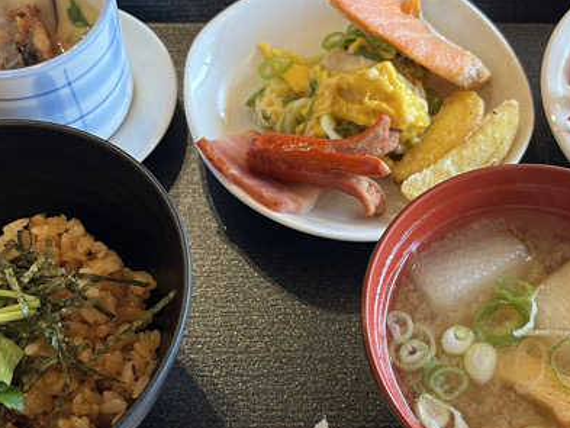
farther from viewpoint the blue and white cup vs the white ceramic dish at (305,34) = white ceramic dish
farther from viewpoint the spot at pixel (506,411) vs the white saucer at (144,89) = white saucer at (144,89)
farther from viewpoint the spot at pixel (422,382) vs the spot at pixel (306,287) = spot at pixel (306,287)
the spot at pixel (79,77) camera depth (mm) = 370
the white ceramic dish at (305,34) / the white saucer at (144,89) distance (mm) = 77
